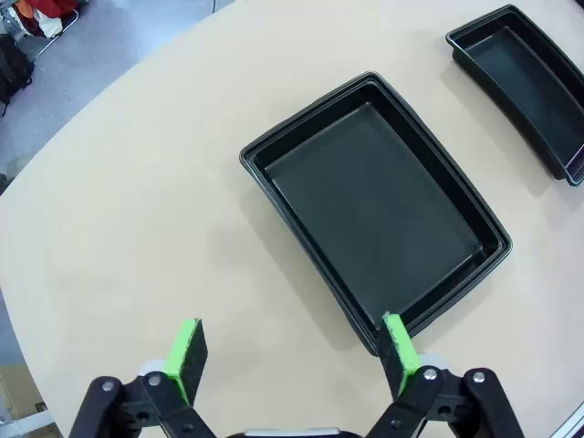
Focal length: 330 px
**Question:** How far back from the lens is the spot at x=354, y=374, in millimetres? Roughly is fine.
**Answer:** 243 millimeters.

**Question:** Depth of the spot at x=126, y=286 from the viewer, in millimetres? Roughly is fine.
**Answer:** 278 millimeters.

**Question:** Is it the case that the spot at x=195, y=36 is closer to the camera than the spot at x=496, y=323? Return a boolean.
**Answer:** False

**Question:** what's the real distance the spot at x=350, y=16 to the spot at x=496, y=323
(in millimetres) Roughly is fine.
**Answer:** 336 millimeters.

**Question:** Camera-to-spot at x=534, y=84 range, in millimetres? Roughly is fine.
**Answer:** 267 millimeters.

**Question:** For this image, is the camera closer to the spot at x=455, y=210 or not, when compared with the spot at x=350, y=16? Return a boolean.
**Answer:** True

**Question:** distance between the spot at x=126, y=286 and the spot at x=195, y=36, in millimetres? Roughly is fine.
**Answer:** 281 millimeters.

